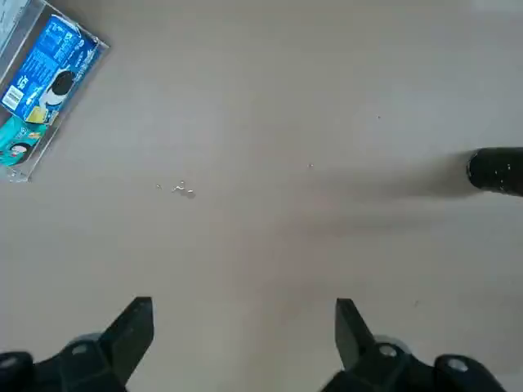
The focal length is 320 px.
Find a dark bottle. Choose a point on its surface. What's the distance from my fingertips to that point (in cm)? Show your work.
Where the fingertips would meet: at (246, 303), depth ≈ 15.6 cm
Dark bottle: at (494, 169), depth ≈ 55.7 cm
Forward = object depth − fingertip depth = 55.7 − 15.6 = 40.1 cm
Right of the fingertips ≈ 41.9 cm
Down from the fingertips ≈ -10.6 cm
Straight-line distance = √(forward² + right² + down²) = √(40.1² + 41.9² + (-10.6)²) = 59.0 cm
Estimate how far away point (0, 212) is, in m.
0.633
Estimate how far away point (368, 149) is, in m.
0.622
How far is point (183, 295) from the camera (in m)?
0.662
